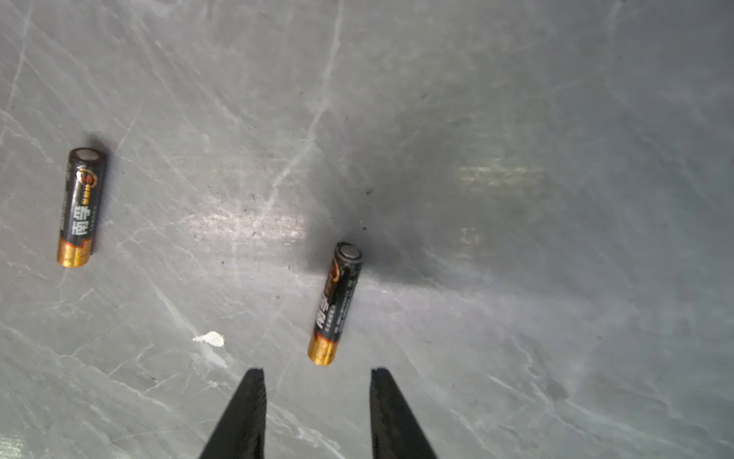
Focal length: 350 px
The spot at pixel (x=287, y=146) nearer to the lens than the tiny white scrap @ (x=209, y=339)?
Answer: Yes
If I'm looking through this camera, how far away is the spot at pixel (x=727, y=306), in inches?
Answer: The z-distance from the camera to the spot at pixel (x=727, y=306) is 5 in.
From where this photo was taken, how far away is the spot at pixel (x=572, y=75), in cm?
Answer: The estimated depth of the spot at pixel (x=572, y=75) from the camera is 10 cm.
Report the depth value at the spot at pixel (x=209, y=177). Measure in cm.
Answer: Along the camera's viewing axis, the spot at pixel (x=209, y=177) is 11 cm out.
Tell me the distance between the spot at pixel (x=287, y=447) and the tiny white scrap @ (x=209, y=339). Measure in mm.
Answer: Measured point to point, the spot at pixel (x=287, y=447) and the tiny white scrap @ (x=209, y=339) are 61 mm apart.
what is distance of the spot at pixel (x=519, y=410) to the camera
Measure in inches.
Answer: In this image, the depth of the spot at pixel (x=519, y=410) is roughly 6 in.
